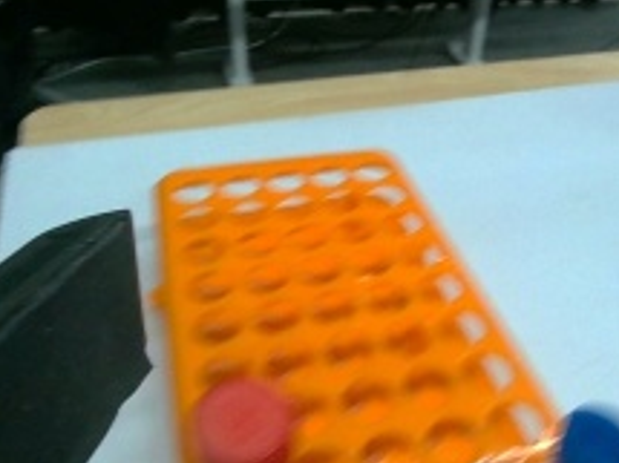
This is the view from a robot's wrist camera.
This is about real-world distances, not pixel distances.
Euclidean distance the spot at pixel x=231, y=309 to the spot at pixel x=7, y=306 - 181 millimeters.
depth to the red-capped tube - 124 millimeters.
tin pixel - No tin in this image.
